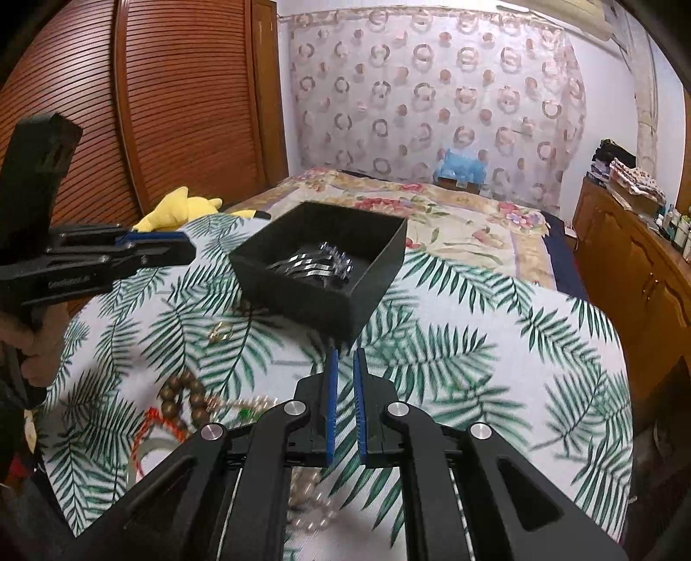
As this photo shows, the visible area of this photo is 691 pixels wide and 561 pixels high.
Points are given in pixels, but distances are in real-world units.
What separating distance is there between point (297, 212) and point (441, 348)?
0.696 ft

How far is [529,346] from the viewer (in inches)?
7.64

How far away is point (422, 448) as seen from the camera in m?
0.061

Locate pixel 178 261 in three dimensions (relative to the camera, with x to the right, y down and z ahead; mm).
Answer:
(-111, -20, 152)

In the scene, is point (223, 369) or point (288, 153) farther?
point (288, 153)

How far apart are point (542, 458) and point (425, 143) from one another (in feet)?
6.761

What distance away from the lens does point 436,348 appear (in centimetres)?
20.6

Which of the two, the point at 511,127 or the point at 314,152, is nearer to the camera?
the point at 511,127

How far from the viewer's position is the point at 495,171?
158.1cm

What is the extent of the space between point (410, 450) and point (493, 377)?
15.6cm

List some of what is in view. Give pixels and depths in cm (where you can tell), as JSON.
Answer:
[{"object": "gold ring", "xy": [220, 330]}, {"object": "yellow plush toy", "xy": [181, 209], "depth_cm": 62.5}, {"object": "wooden slatted door", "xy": [134, 108]}, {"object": "black open box", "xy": [380, 255]}, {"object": "brown bead bracelet", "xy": [184, 395]}]

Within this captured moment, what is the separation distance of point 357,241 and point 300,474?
9.35 inches

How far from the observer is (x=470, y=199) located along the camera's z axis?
115.7 cm

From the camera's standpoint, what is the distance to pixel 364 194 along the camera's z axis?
1239 millimetres

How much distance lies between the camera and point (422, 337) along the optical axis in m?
0.216

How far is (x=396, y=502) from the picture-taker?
12.0 cm

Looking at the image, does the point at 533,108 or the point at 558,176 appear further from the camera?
the point at 558,176

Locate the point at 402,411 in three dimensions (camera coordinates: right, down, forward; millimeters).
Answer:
(18, 38, 77)
